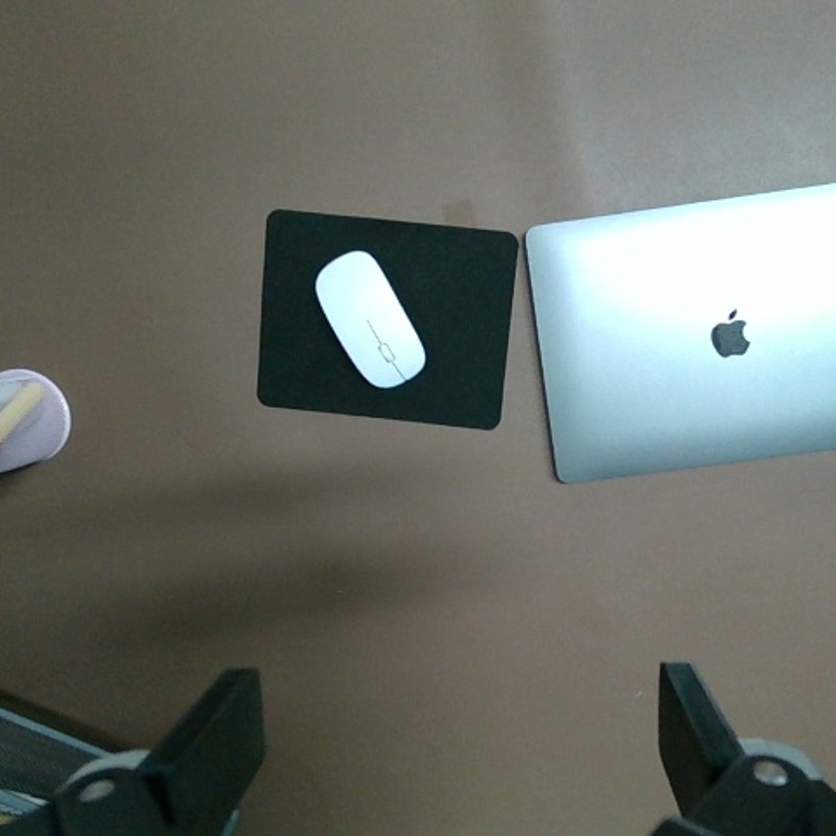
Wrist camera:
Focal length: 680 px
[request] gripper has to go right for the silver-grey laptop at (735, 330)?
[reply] Yes
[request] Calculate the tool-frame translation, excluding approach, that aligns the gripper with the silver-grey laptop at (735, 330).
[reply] Right by 19.3 cm, then up by 10.5 cm
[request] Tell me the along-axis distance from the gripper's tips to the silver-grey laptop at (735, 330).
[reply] Around 38.8 cm
